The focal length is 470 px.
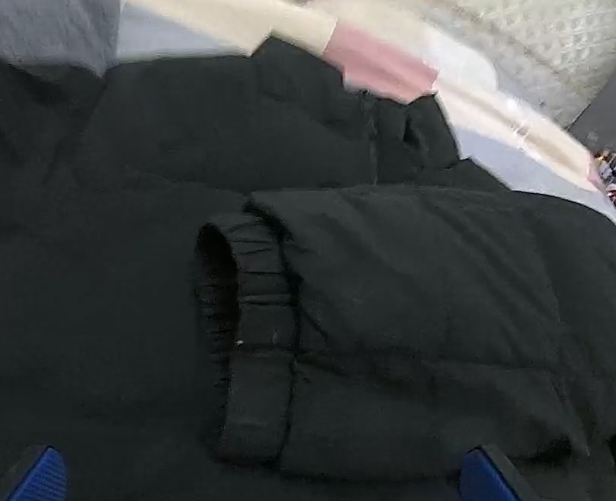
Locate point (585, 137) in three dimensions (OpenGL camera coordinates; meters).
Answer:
(0.834, 0.361, -1.207)

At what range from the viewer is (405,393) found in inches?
7.53

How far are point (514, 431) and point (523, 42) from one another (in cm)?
108.3

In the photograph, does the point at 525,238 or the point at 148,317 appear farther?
the point at 525,238

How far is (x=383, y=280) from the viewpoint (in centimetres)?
19.8

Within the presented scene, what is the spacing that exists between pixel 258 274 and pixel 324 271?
2.7cm

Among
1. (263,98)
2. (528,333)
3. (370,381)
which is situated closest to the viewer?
(370,381)

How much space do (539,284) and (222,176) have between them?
0.633 ft

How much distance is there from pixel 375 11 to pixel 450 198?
653 millimetres

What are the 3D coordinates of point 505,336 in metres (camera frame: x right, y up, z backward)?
(0.095, -0.039, -0.208)

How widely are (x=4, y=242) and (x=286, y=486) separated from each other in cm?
16.8

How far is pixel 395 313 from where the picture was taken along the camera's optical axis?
193mm

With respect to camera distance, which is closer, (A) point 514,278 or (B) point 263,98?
(A) point 514,278

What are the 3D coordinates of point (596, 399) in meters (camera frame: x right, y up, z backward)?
(0.172, -0.080, -0.227)

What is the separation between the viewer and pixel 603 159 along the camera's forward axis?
1221 millimetres

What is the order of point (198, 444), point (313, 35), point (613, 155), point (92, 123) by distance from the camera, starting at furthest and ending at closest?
point (613, 155), point (313, 35), point (92, 123), point (198, 444)

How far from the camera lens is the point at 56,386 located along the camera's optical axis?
0.156m

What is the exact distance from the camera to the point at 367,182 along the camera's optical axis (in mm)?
346

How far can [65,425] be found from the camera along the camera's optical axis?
147mm

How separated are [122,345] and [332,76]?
29.7 centimetres

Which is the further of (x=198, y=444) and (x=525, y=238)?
(x=525, y=238)

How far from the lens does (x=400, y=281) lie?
200 millimetres

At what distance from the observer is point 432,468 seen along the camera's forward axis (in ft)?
0.595
